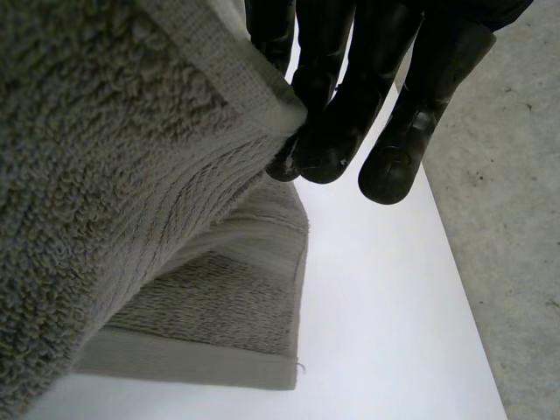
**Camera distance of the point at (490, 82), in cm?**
53.0 centimetres

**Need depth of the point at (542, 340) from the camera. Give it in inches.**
19.2 inches

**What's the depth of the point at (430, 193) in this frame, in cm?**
58.2 centimetres

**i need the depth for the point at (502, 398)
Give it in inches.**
20.4 inches

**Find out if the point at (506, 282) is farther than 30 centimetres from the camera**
yes

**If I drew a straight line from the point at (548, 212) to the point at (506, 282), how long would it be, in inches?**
4.6 inches

